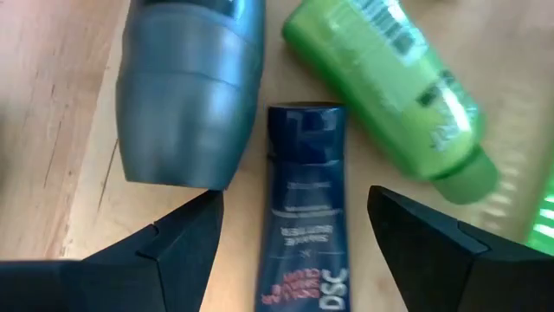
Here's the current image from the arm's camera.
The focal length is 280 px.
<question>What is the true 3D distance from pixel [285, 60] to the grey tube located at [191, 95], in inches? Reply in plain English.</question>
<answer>The vector from pixel [285, 60] to the grey tube located at [191, 95] has a length of 2.1 inches.</answer>
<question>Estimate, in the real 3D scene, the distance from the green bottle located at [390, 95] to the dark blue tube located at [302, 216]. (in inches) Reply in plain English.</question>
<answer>The distance of the green bottle located at [390, 95] from the dark blue tube located at [302, 216] is about 2.1 inches.</answer>
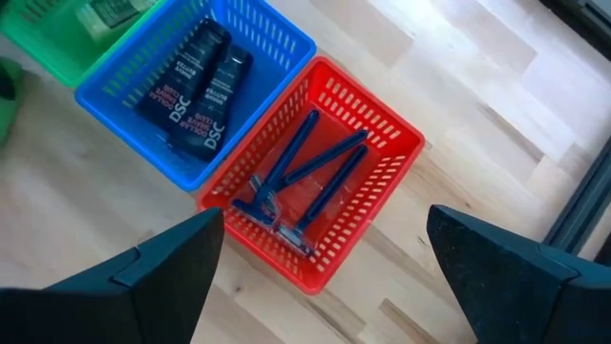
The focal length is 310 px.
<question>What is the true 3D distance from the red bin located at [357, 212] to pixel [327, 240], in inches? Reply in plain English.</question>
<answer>The vector from the red bin located at [357, 212] to pixel [327, 240] has a length of 1.5 inches.</answer>
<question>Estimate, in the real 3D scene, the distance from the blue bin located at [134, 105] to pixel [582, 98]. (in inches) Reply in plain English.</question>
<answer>The distance of the blue bin located at [134, 105] from pixel [582, 98] is about 18.0 inches.</answer>
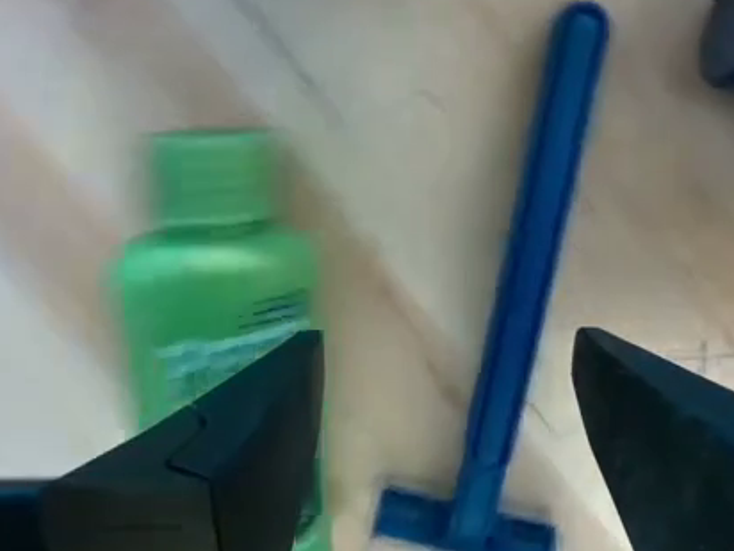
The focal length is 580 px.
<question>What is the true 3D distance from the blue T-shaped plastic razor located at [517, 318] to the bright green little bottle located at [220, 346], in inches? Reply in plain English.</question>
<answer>The vector from the blue T-shaped plastic razor located at [517, 318] to the bright green little bottle located at [220, 346] has a length of 2.2 inches.</answer>
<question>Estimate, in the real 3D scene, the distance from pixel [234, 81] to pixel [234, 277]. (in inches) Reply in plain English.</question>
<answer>The distance of pixel [234, 81] from pixel [234, 277] is about 1.6 inches.</answer>
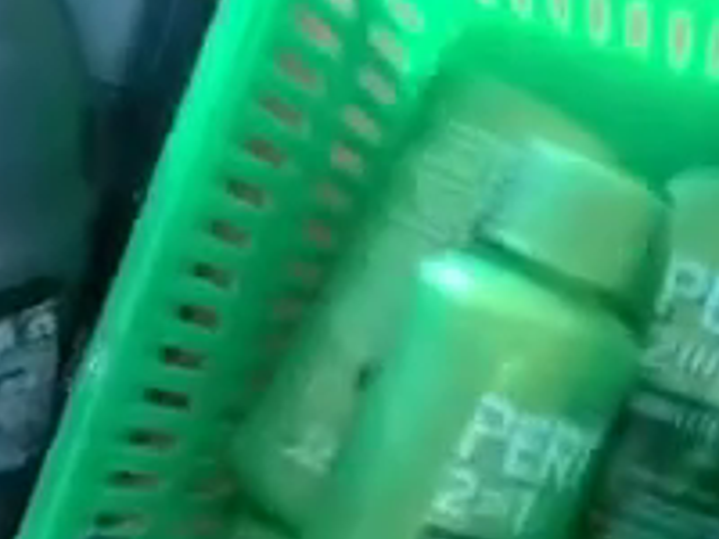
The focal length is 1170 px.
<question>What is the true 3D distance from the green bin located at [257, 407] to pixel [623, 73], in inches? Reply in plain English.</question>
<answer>The vector from the green bin located at [257, 407] to pixel [623, 73] has a length of 3.3 inches.</answer>
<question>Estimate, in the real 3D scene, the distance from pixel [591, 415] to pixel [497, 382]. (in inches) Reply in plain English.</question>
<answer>The distance of pixel [591, 415] from pixel [497, 382] is about 0.6 inches.</answer>
